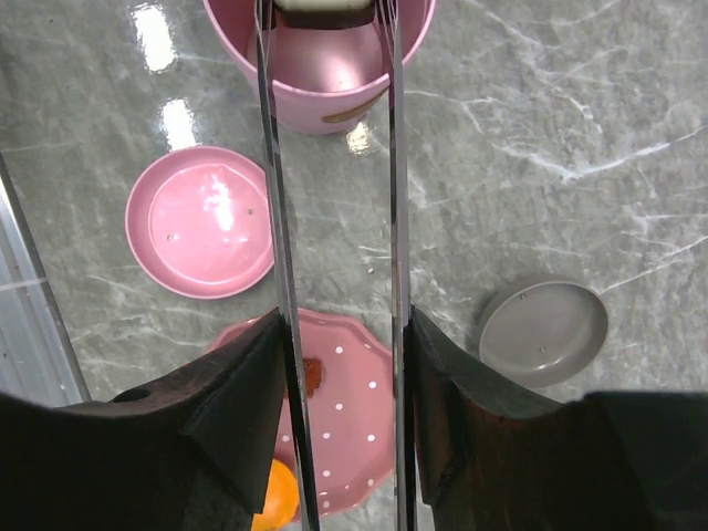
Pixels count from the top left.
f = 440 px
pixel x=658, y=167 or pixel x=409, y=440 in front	pixel x=409, y=440
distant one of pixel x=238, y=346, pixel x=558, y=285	pixel x=558, y=285
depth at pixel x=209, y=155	32.3cm
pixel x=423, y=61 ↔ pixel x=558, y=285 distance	22.5cm
